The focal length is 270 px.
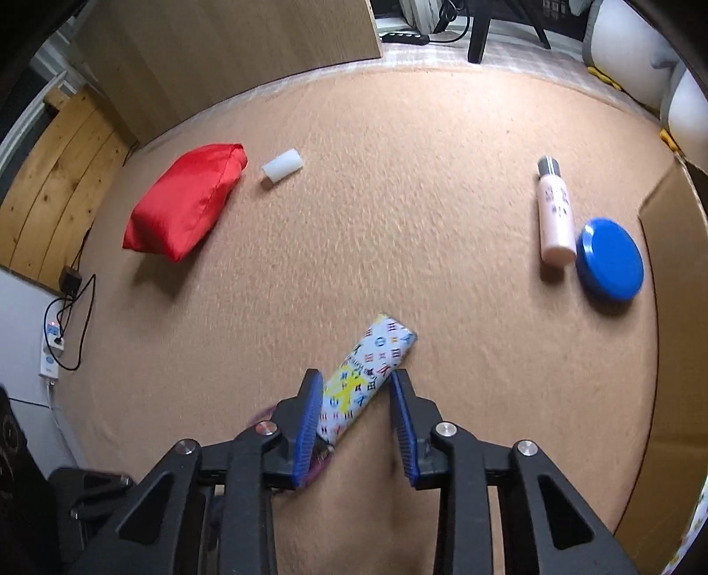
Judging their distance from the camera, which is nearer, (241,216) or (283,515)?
(283,515)

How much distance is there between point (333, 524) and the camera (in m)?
0.114

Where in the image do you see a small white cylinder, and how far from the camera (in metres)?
(282,166), 0.186 metres

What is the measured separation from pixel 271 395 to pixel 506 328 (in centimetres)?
13.2

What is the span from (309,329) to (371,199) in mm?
89

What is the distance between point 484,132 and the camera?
0.157 meters

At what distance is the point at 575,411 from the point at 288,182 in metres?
0.240

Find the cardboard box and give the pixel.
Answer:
[673,354]

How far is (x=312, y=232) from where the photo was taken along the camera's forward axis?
170mm

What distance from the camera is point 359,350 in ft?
0.417

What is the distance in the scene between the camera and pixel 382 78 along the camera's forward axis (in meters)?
0.211

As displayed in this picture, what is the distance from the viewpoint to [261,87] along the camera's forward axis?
28.8 centimetres

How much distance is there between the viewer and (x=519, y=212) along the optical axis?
13.4 centimetres

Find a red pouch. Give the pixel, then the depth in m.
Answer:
(186,206), 0.166 m

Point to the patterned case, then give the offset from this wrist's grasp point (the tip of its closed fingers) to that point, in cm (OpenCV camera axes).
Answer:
(376,367), offset (0.9, -0.9, -0.8)

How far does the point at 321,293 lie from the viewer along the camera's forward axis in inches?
6.09

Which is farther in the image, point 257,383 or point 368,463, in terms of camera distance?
point 257,383

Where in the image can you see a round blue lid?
(609,259)

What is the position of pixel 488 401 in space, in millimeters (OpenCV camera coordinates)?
(63, 45, 114)

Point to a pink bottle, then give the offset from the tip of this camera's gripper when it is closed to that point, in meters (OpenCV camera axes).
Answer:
(553,212), offset (0.104, -0.086, -0.018)

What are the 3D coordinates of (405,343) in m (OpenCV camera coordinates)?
(0.023, 0.017, 0.125)

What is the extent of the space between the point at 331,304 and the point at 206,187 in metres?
0.137

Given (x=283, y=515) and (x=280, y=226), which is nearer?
(x=283, y=515)
